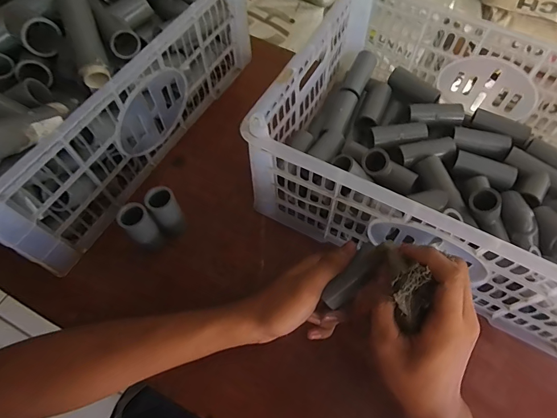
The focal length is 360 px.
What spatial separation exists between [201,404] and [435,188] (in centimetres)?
32.5

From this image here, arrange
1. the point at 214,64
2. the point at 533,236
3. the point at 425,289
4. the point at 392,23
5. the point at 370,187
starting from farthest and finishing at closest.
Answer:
the point at 392,23 > the point at 214,64 > the point at 533,236 > the point at 370,187 > the point at 425,289

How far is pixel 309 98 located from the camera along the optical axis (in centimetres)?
42.7

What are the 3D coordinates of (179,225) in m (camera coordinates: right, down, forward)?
(-0.116, 0.019, 0.436)

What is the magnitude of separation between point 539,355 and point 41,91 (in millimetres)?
591

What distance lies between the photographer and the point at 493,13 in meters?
0.869

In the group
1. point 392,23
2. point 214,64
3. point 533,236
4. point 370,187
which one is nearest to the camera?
point 370,187

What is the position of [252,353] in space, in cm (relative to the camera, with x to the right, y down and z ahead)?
(-2.6, 14.7, 37.1)

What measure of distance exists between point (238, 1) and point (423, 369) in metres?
0.479

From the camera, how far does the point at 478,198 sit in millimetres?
358

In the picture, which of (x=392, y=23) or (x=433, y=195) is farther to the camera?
(x=392, y=23)

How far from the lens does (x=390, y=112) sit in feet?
1.580

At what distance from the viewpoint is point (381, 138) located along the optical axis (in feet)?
1.403

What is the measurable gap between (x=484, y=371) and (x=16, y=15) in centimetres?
63.3

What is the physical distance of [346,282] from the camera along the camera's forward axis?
0.333m

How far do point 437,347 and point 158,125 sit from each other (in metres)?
0.390

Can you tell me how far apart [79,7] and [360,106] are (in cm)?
35.0

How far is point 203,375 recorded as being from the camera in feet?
1.186

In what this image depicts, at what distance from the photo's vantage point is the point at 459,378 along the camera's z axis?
0.937 ft

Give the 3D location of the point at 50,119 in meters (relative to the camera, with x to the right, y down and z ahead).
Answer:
(-0.223, -0.088, 0.370)

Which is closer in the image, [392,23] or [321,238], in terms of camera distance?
[321,238]

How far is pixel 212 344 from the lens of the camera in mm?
339

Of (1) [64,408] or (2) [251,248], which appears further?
(2) [251,248]
